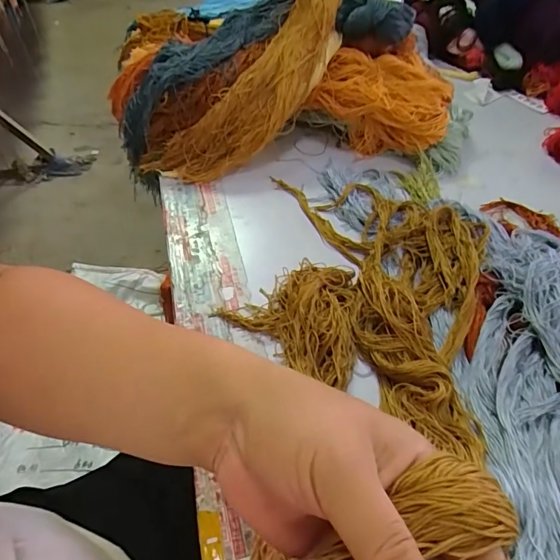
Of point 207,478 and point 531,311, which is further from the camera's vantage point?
point 531,311

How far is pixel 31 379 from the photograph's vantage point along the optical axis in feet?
0.791

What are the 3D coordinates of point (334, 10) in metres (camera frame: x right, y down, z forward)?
(0.075, -0.372, 0.590)

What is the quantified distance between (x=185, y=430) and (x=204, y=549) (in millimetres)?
170

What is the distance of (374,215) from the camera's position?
0.522 m

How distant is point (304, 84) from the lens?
58.9cm

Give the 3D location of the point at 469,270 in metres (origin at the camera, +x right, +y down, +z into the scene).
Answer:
(0.197, -0.010, 0.445)

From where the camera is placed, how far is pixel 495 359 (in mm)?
389

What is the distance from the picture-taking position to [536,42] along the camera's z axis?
0.728 metres

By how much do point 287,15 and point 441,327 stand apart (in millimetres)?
475

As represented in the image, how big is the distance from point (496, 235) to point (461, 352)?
156 millimetres

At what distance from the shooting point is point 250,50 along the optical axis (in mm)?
579

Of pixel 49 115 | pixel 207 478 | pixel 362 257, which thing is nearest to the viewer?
pixel 207 478

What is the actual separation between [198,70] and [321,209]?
253 mm

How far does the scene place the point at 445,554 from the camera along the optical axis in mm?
152

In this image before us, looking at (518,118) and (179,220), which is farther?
(518,118)

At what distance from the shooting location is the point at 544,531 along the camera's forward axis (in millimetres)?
291

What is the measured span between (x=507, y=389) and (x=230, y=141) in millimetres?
441

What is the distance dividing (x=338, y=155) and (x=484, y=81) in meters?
0.336

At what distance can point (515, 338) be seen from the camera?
0.403 meters

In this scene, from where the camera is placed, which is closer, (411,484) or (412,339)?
(411,484)

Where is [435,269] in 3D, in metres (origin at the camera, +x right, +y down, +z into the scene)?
(0.166, -0.011, 0.456)

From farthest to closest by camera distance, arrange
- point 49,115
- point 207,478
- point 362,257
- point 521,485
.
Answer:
point 49,115
point 362,257
point 207,478
point 521,485
